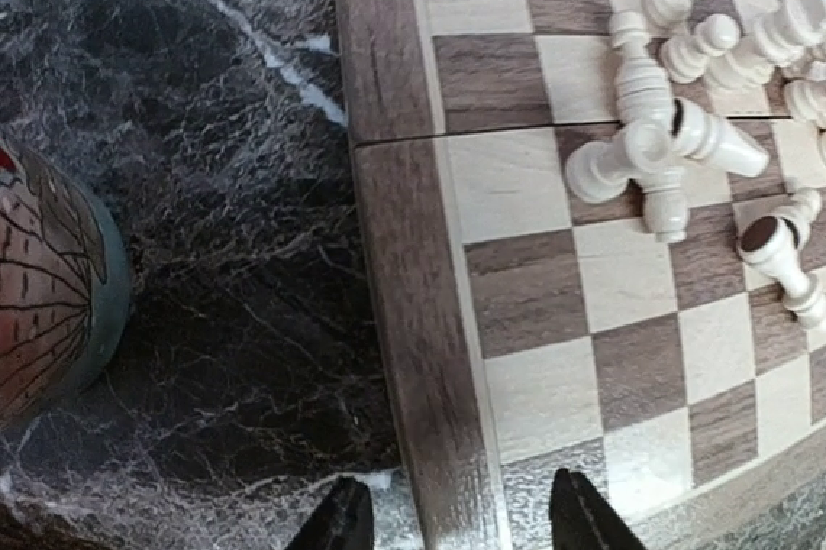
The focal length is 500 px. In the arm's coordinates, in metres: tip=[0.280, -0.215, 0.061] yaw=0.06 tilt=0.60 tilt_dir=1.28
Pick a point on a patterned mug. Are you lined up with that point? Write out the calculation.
Patterned mug: pixel (44, 291)
Going straight down, the gripper lands at: (438, 461)
Error right in the image ≈ -0.088 m
Error up in the image ≈ 0.041 m
Image right, in the arm's axes = (cos(yaw), sin(yaw)) = (cos(0.06), sin(0.06)) = (0.998, 0.060)
Image up, in the arm's axes = (-sin(yaw), cos(yaw)) = (-0.060, 0.998)
Move = error right × image right + error up × image up = -0.088 × (0.998, 0.060) + 0.041 × (-0.060, 0.998) = (-0.090, 0.036) m
Goal = tip + move = (0.280, -0.215) + (-0.090, 0.036) = (0.190, -0.179) m
Length of the move = √((-0.090)² + 0.036²) = 0.097 m
Lined up (within 0.02 m)? 0.097 ≥ 0.02, so no
